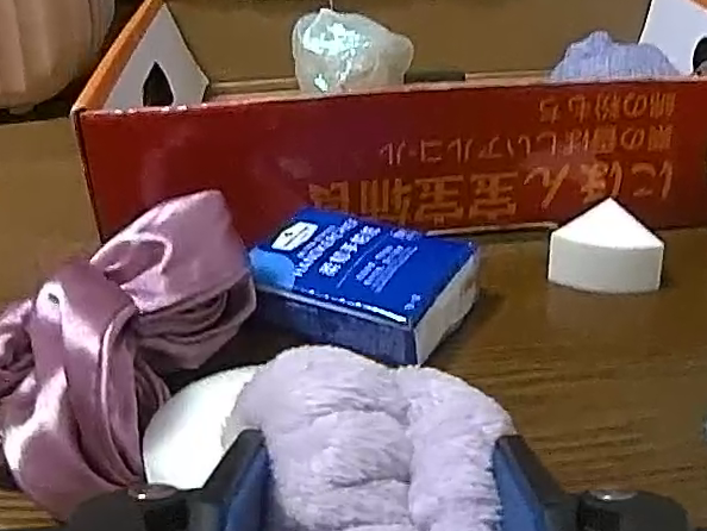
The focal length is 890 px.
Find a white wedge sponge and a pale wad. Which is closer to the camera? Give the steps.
White wedge sponge: at (605, 249), depth ≈ 33.0 cm
Pale wad: at (350, 47), depth ≈ 48.3 cm
Depths: 33.0 < 48.3
Closer: white wedge sponge
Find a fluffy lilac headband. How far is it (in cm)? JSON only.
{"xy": [377, 463], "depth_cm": 14.3}
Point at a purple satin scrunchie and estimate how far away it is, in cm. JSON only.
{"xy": [102, 358], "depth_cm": 21.5}
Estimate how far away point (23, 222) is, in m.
0.408
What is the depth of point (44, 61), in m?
0.518
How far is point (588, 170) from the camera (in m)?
0.359
